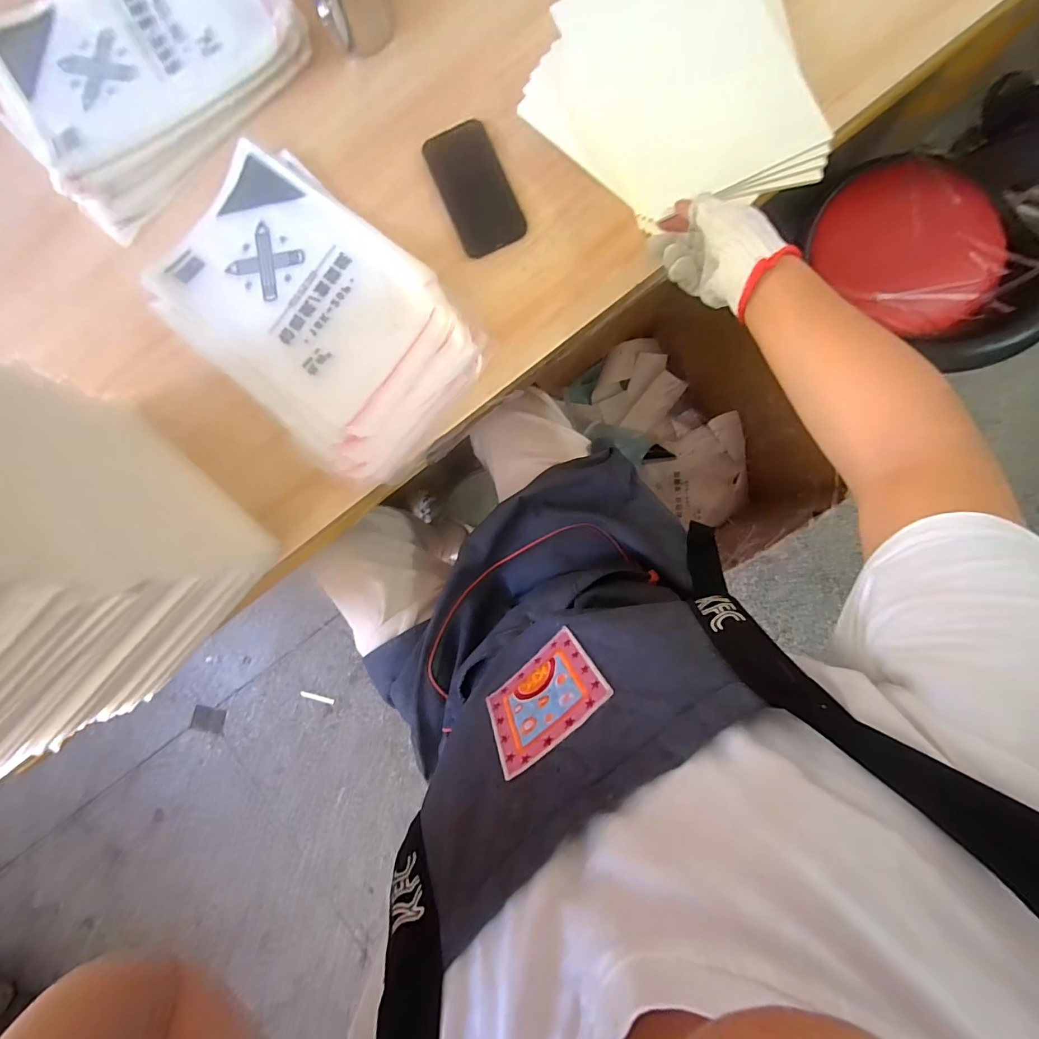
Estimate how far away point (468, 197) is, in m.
0.500
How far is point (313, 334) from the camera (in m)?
0.492
